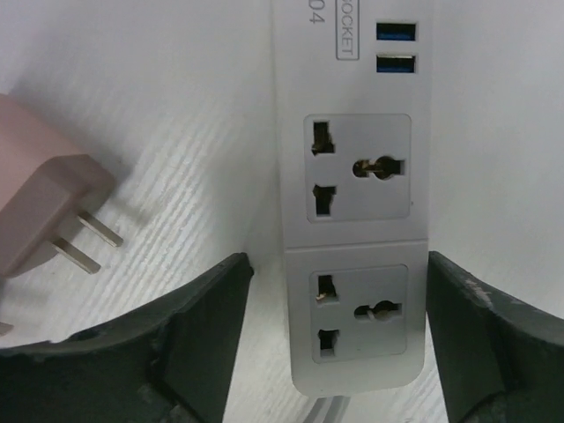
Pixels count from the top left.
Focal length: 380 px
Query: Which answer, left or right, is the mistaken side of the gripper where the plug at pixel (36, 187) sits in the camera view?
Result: right
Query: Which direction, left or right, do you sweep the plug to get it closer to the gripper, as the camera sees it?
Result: right
